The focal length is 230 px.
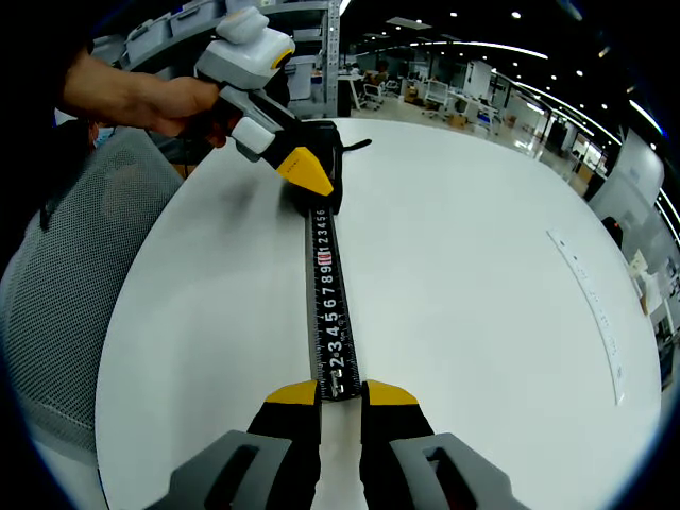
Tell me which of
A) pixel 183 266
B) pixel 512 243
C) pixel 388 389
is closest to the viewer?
pixel 388 389

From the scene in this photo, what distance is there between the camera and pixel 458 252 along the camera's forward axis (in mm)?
201

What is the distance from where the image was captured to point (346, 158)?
0.309 metres

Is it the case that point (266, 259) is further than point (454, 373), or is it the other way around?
point (266, 259)

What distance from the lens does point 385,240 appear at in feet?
0.671

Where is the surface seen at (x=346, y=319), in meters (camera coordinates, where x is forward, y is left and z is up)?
(0.137, -0.002, -0.030)

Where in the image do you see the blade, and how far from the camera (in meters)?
(327, 308), 0.140 meters

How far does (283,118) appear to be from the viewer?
0.654 ft

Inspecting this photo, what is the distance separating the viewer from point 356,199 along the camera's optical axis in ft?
0.799

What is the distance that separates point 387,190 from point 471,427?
256mm

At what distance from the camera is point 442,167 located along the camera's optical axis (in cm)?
32.2

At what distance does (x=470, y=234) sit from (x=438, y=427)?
19.7 cm

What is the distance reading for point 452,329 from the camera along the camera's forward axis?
15.2 cm

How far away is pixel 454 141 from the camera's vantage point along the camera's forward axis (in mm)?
439

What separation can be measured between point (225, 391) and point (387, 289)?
0.457 ft

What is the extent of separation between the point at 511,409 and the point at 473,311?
90 mm

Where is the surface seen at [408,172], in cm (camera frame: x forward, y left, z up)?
(29.5, -9.4, 14.3)
